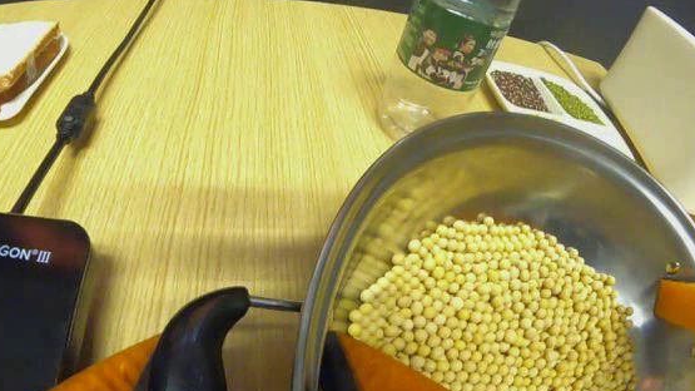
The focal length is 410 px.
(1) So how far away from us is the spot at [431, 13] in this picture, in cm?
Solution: Around 20.3 centimetres.
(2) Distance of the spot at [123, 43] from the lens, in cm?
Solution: Around 26.7 centimetres.
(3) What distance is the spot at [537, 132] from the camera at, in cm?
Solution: Around 19.5 centimetres.
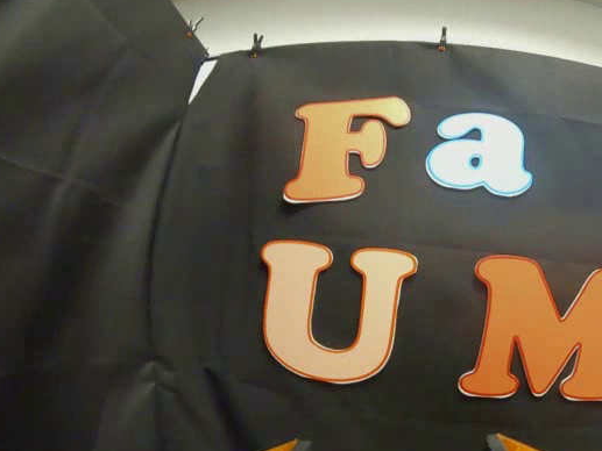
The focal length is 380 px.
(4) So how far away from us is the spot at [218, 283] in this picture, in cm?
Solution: Around 78.6 centimetres.
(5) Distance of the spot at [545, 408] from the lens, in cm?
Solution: Around 48.4 centimetres.
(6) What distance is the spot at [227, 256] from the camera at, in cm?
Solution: Around 80.0 centimetres.
